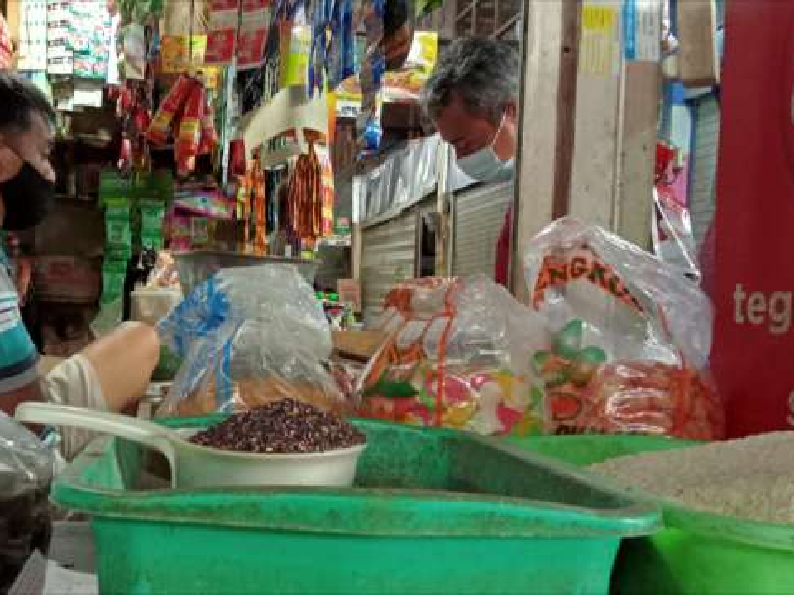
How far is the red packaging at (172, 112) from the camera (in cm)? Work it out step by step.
Endpoints: (189, 75), (153, 140)
True span ~ 40.7 cm
Span in the image = sqrt((189 - 153)**2 + (140 - 75)**2) = 74 px
Focal length ~ 810 px
Depth = focal length * true span / span in the image = 810 * 40.7 / 74 = 445.5 cm
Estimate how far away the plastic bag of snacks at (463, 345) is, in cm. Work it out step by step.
Endpoints: (355, 394), (545, 394)
True span ~ 28.8 cm
Span in the image = 545 - 355 = 190 px
Depth = focal length * true span / span in the image = 810 * 28.8 / 190 = 122.8 cm
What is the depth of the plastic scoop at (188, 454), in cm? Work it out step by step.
Endpoints: (16, 419), (358, 465)
True span ~ 30.0 cm
Span in the image = sqrt((358 - 16)**2 + (465 - 419)**2) = 345 px
Depth = focal length * true span / span in the image = 810 * 30.0 / 345 = 70.4 cm
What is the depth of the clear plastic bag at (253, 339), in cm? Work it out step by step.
Endpoints: (162, 334), (333, 334)
True span ~ 31.0 cm
Span in the image = 333 - 162 = 171 px
Depth = focal length * true span / span in the image = 810 * 31.0 / 171 = 146.8 cm
